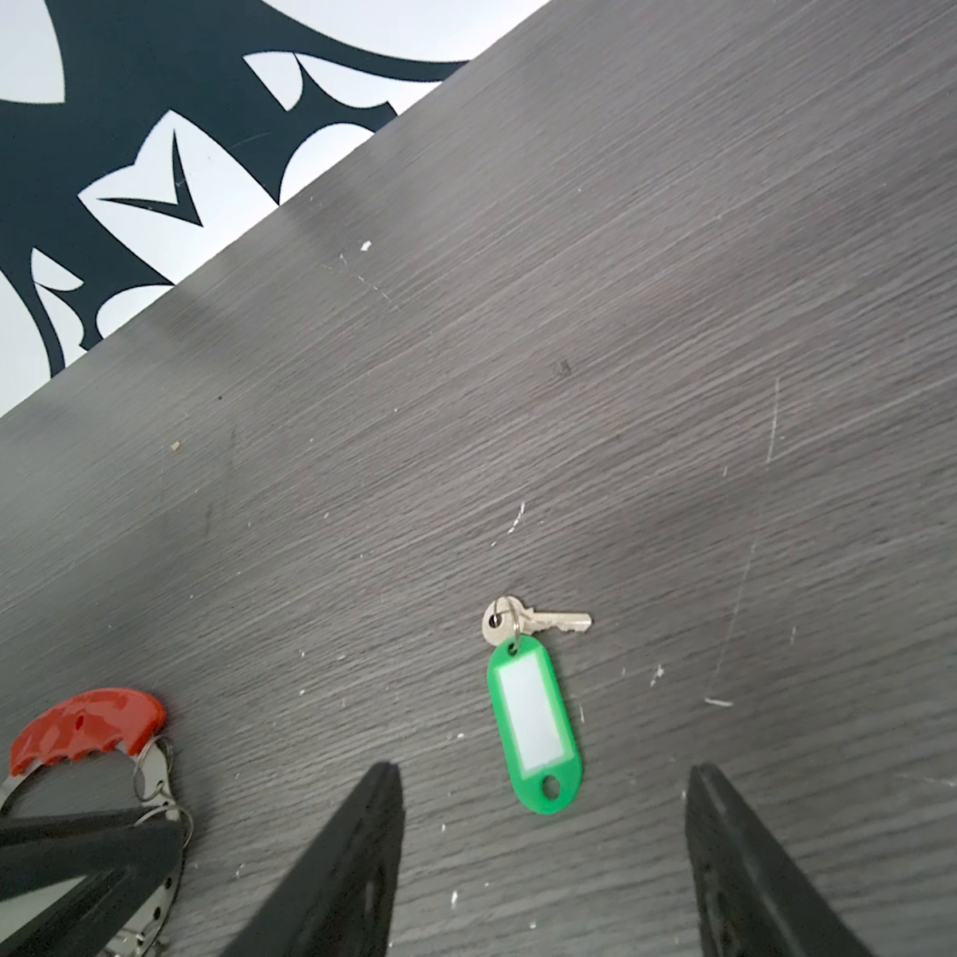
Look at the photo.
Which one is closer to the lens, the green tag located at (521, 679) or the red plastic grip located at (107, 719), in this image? The green tag is nearer.
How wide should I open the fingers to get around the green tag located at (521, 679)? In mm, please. roughly 22 mm
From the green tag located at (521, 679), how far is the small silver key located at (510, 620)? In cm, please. I get 2.0 cm.
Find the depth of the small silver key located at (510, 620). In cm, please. Roughly 18.0 cm.
